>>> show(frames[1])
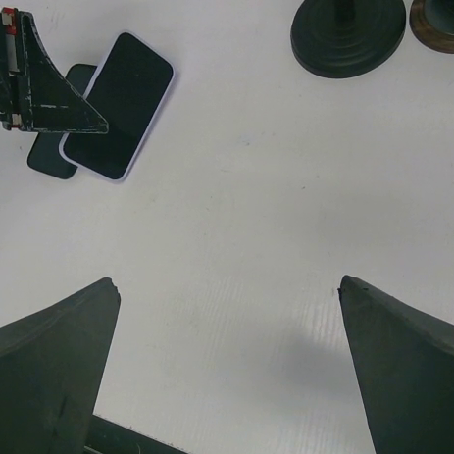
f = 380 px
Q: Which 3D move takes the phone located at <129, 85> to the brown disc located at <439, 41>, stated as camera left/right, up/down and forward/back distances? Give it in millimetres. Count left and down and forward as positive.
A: [-307, -13, -71]
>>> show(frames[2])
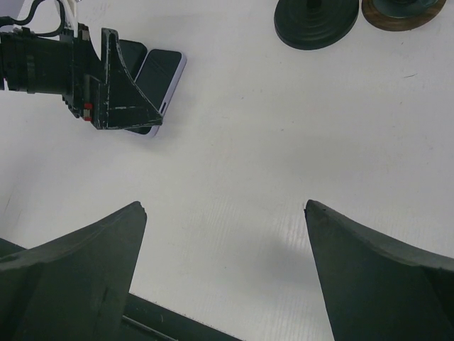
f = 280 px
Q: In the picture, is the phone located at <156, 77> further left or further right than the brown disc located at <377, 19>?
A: left
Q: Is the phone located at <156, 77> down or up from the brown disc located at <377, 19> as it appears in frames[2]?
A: down
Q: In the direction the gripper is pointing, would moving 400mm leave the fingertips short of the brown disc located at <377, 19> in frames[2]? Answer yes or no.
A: no
